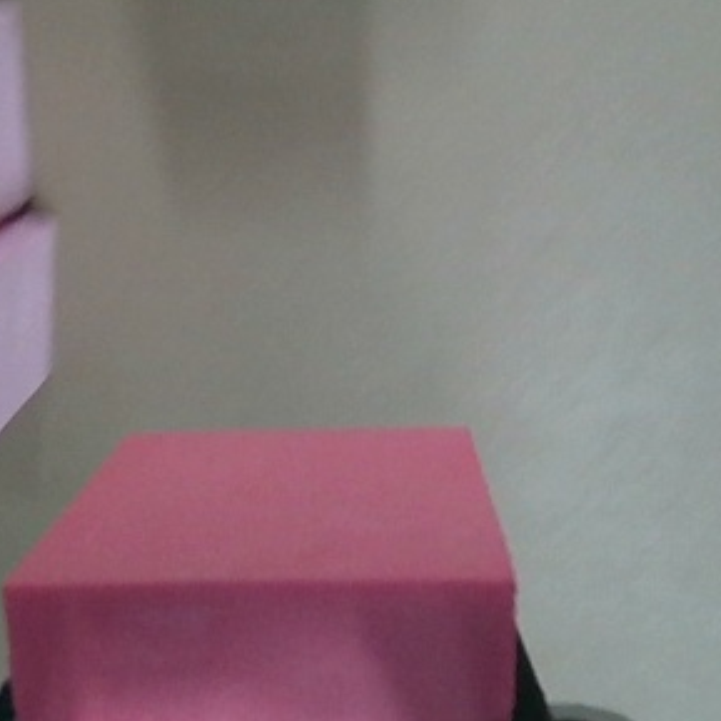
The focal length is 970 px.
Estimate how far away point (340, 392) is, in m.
0.342
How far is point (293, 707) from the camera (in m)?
0.112
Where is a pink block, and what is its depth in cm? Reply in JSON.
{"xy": [260, 624], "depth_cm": 11.0}
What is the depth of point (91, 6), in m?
0.303
